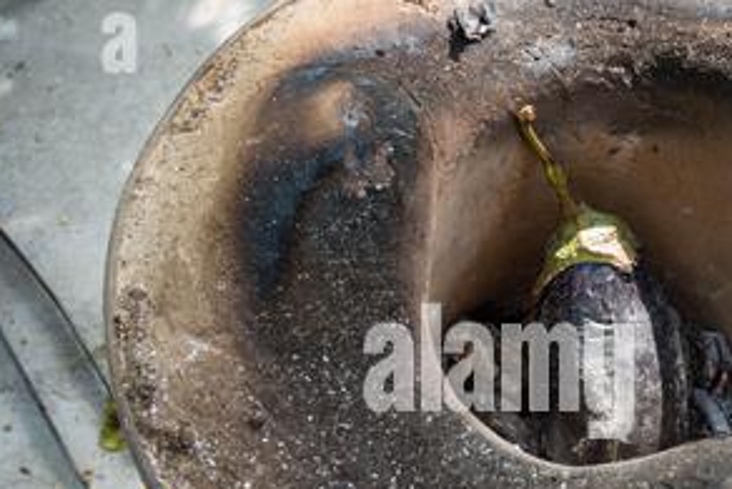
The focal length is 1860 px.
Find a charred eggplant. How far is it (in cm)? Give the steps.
Location: (650, 344)
Edge pixels: (525, 106), (660, 450)
Size in the image = sqrt((660 - 525)^2 + (450 - 106)^2) = 370 px
True size: about 17.5 cm
Distance = focal length * true size / size in the image = 1860 * 17.5 / 370 = 88.0 cm
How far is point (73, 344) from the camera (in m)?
1.154
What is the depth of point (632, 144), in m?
0.879
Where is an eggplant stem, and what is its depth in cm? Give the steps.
Location: (547, 161)
Edge pixels: (520, 109), (575, 216)
Size in the image = sqrt((575 - 520)^2 + (216 - 109)^2) = 120 px
True size: about 5.6 cm
Distance = focal length * true size / size in the image = 1860 * 5.6 / 120 = 86.8 cm
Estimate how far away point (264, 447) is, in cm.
76.4
